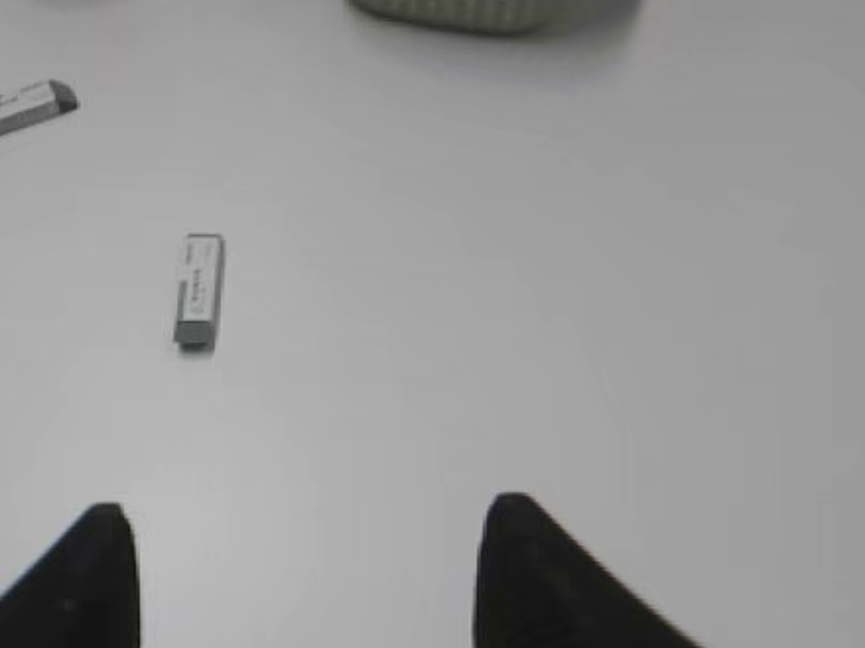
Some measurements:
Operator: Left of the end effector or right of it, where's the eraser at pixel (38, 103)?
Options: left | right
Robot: left
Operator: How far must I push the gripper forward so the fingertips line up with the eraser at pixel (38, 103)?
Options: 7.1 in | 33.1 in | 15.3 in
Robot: 15.3 in
